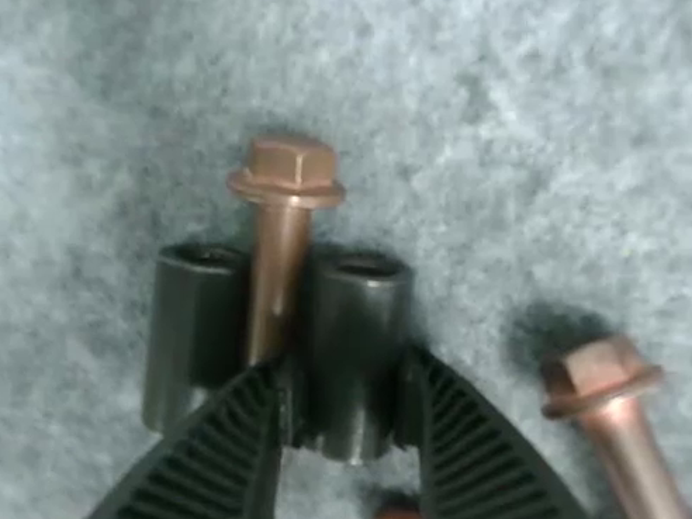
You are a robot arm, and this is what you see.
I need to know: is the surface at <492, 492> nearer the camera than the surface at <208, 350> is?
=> Yes.
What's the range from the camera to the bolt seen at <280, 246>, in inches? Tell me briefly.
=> Its depth is about 4.4 inches.
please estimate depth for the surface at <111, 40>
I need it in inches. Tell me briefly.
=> The depth is 4.6 inches.
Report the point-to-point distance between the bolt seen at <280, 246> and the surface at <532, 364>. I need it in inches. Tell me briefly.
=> 1.9 inches or so.
